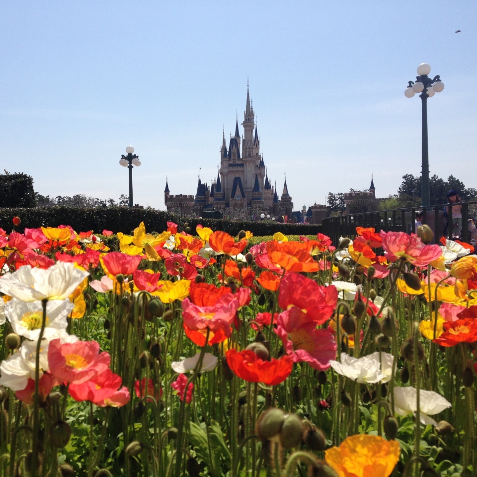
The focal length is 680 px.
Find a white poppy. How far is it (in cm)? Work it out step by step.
Position in the image: (42, 282)
Opposite edges: (0, 287), (88, 275)
Apparent size = √((88 − 0)² + (287 − 275)²) = 89 px
Real size ≈ 8.0 cm
Depth = focal length × real size / apparent size = 680 × 8.0 / 89 = 61.1 cm
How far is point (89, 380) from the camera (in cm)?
61.2
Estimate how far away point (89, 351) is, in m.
0.616
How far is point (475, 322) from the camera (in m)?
0.660
